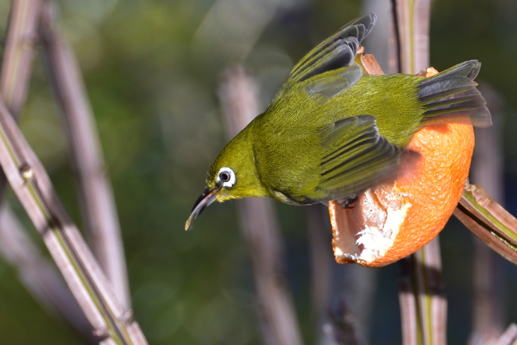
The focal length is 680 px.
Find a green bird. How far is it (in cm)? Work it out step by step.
Pixel: (338, 127)
Opposite edges: (185, 224), (478, 65)
Span in the image = sqrt((478 - 185)^2 + (224 - 65)^2) = 333 px
Physical span: about 11.4 cm
Depth = focal length * physical span / span in the image = 680 * 11.4 / 333 = 23.3 cm
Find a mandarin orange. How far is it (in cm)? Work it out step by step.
Pixel: (406, 200)
Opposite edges: (344, 262), (473, 131)
Span in the image = sqrt((473 - 344)^2 + (262 - 131)^2) = 184 px
Physical span: about 5.3 cm
Depth = focal length * physical span / span in the image = 680 * 5.3 / 184 = 19.6 cm
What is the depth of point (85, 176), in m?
0.240
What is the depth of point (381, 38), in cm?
28.6
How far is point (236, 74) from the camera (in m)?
0.250
